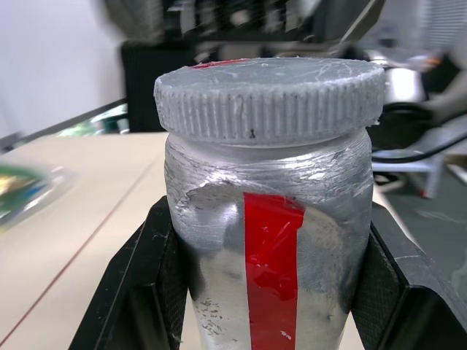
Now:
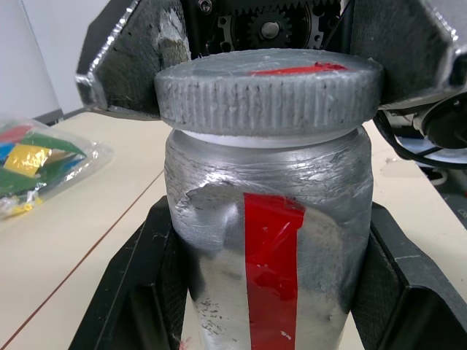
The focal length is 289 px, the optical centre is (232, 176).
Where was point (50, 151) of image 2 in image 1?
[12, 178]
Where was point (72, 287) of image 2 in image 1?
[39, 315]
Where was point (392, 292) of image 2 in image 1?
on the gripper
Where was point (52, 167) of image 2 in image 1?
[14, 194]
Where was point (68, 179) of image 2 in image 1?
[31, 206]
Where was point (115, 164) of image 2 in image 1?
[80, 187]
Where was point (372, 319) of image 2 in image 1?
on the gripper
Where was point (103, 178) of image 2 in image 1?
[68, 202]
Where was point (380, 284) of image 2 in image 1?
on the gripper
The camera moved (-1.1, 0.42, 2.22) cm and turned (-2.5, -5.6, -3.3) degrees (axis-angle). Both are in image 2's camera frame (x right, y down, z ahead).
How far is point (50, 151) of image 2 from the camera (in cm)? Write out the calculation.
In image 1: (12, 178)
Lens distortion: small
Corrected for the turn = (12, 178) rotated by (2.5, 5.6, 3.3) degrees = (54, 155)
Parallax in x = 54 - 50 = 4 px, too small to triangulate
Depth by eye ~ 36.5 cm
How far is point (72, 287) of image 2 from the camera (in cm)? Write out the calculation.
In image 1: (39, 315)
Lens distortion: small
Corrected for the turn = (39, 315) rotated by (2.5, 5.6, 3.3) degrees = (74, 283)
Parallax in y = 283 - 287 = -4 px, too small to triangulate
Depth by eye ~ 24.8 cm
